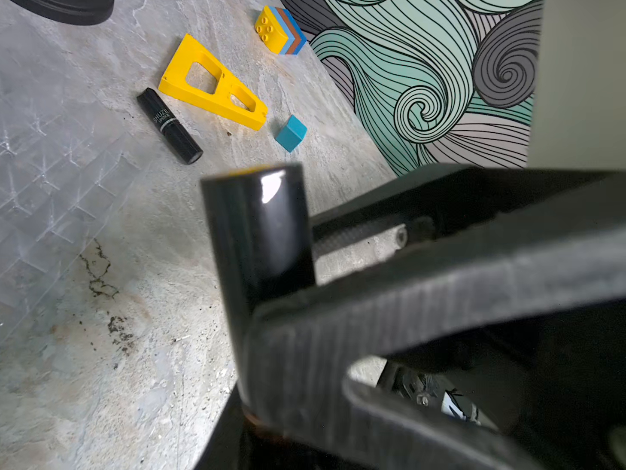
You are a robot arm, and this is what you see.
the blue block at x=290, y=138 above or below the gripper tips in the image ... Above.
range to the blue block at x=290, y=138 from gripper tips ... 33.4 centimetres.
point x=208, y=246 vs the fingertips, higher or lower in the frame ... Higher.
